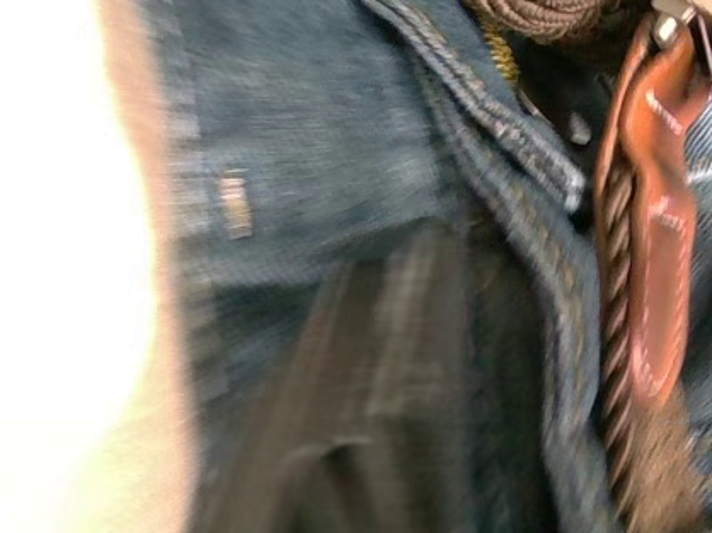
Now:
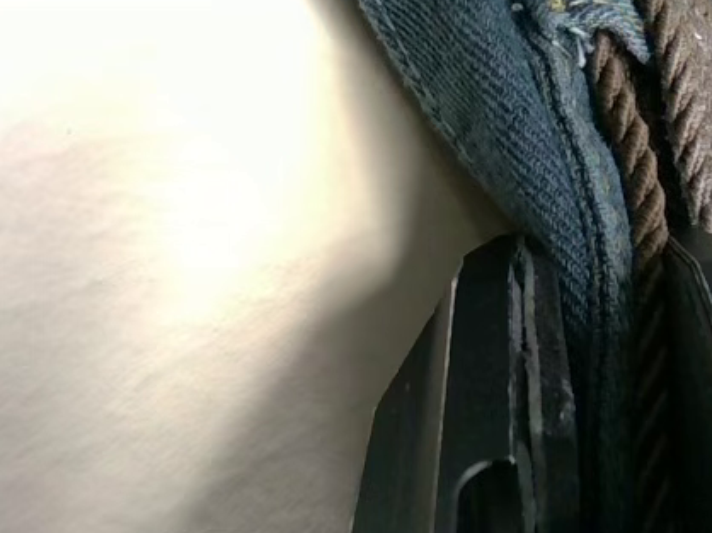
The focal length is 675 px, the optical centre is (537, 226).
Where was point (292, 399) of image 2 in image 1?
out of view
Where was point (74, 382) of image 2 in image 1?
out of view
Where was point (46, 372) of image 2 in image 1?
out of view
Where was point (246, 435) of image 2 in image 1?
out of view
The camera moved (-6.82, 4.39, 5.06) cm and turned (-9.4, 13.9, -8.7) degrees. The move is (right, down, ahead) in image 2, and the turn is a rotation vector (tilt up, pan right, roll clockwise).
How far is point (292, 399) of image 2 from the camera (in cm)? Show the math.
In image 1: out of view, so can't triangulate
Depth by eye ≈ 8.6 cm
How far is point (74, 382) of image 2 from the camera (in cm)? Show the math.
In image 1: out of view, so can't triangulate
Depth by eye ≈ 7.6 cm
